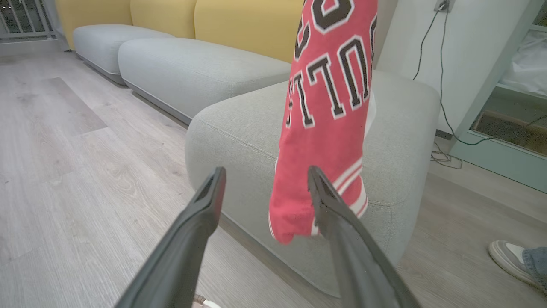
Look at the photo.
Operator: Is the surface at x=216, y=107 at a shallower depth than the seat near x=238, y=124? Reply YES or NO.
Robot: NO
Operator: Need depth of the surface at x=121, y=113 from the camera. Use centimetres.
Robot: Around 125 cm.
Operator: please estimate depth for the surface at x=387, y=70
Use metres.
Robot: I'd estimate 1.33 m.
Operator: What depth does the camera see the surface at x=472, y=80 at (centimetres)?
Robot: I'd say 108 cm.
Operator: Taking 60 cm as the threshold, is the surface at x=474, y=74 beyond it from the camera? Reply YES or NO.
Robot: YES
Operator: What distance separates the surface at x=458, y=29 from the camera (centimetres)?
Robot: The depth is 104 cm.
